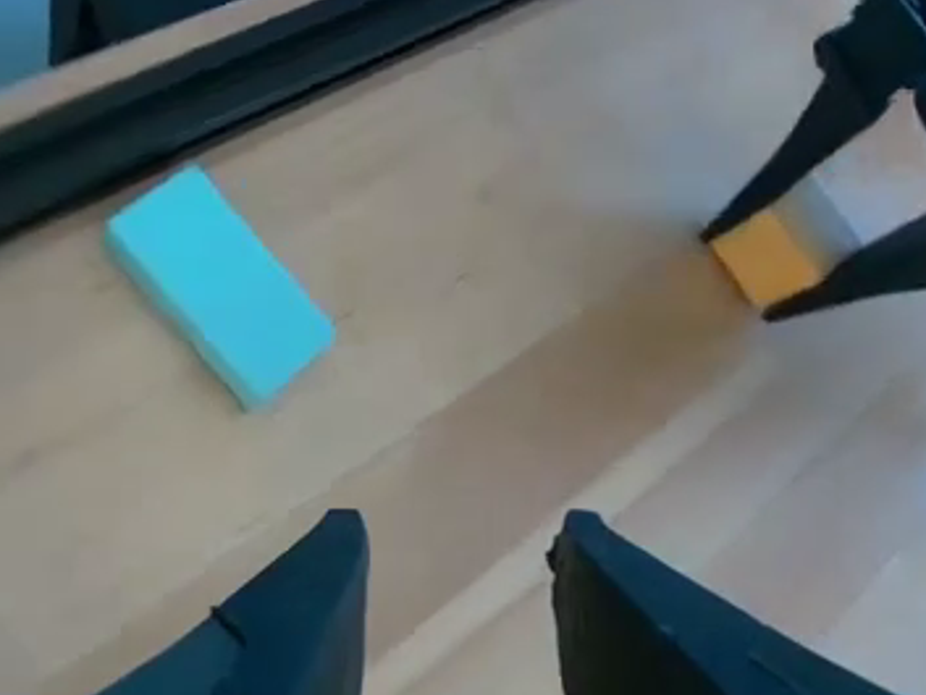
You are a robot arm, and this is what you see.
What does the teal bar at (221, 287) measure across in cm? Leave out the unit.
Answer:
3.1
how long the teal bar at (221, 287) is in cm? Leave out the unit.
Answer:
6.1
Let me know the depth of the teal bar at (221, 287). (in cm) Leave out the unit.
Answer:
22.5
